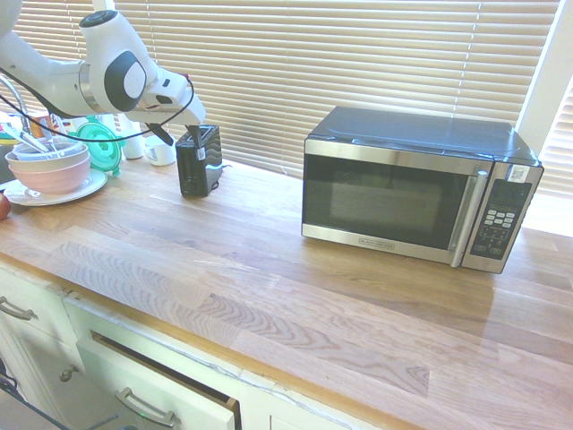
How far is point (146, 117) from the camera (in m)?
0.816
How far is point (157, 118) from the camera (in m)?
0.808
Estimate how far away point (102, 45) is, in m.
0.594
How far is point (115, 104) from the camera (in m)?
0.610
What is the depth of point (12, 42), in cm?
53.2
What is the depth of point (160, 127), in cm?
86.2
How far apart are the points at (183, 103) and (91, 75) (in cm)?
18.1
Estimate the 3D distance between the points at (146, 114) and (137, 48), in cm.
17.7
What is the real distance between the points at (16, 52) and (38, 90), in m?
0.072
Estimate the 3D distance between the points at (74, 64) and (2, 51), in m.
0.106
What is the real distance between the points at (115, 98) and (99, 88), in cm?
2.8
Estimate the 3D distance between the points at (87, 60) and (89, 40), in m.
0.034
